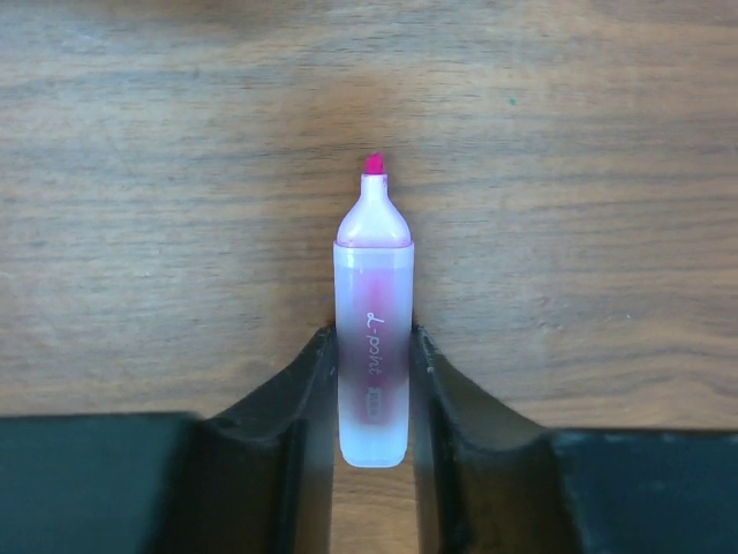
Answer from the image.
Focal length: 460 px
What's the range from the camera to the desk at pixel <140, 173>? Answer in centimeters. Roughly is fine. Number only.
13
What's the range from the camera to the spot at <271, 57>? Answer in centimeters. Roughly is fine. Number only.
12
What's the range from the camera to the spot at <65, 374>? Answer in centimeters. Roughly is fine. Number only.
15
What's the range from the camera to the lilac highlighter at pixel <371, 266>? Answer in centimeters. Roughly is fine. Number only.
13
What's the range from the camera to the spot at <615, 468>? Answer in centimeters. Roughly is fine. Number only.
3
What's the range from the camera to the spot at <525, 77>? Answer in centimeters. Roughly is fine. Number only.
13
